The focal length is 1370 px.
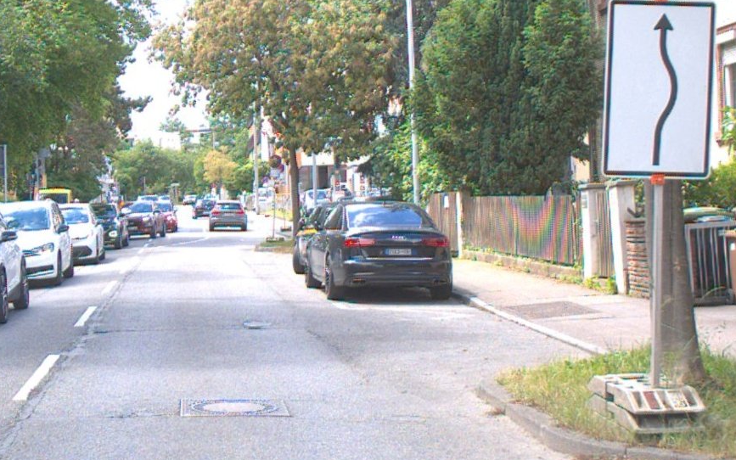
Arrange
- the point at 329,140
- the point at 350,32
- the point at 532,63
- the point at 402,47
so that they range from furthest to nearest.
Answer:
the point at 329,140 → the point at 402,47 → the point at 350,32 → the point at 532,63

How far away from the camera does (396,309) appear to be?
63.3ft

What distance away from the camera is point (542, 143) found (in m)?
29.1

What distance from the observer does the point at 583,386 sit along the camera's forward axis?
9.70 meters

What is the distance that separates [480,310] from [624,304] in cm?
193

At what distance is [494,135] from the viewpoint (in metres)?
29.4

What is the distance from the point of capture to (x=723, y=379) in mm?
9455

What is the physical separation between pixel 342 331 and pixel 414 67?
19882 millimetres

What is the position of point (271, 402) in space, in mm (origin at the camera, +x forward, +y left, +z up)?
(10380, 735, -1244)

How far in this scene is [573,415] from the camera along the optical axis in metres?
8.79

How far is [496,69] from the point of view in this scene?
2946 centimetres

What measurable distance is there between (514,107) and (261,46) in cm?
1116

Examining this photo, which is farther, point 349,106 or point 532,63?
point 349,106

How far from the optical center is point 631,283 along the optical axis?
64.7 feet

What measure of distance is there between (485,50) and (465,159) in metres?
2.25

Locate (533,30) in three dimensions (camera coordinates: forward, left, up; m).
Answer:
(28.76, -3.38, 3.92)

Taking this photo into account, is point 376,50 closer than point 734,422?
No

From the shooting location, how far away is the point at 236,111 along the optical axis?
4420 cm

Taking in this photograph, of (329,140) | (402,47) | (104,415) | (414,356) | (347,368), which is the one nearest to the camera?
(104,415)

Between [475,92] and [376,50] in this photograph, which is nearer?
[475,92]

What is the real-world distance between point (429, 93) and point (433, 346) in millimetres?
16390

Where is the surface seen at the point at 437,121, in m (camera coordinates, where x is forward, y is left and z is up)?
(30.32, -1.51, 2.27)

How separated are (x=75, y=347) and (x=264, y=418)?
553 centimetres
